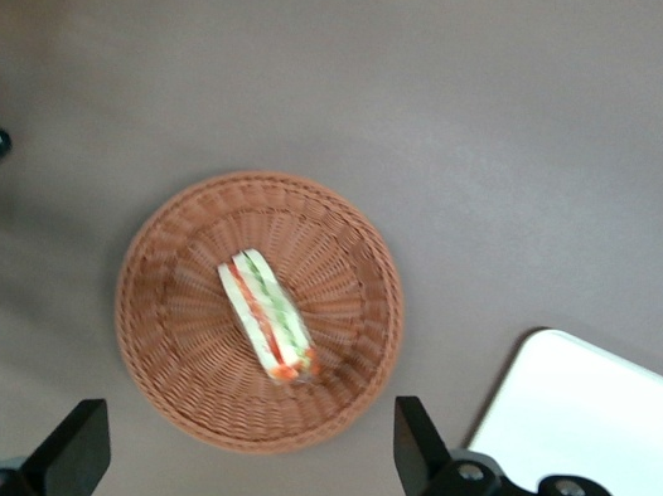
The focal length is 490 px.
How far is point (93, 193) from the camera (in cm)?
53.8
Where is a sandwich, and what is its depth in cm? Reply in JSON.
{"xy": [267, 317], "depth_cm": 45.6}
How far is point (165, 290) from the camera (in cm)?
53.7
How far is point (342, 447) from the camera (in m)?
0.570
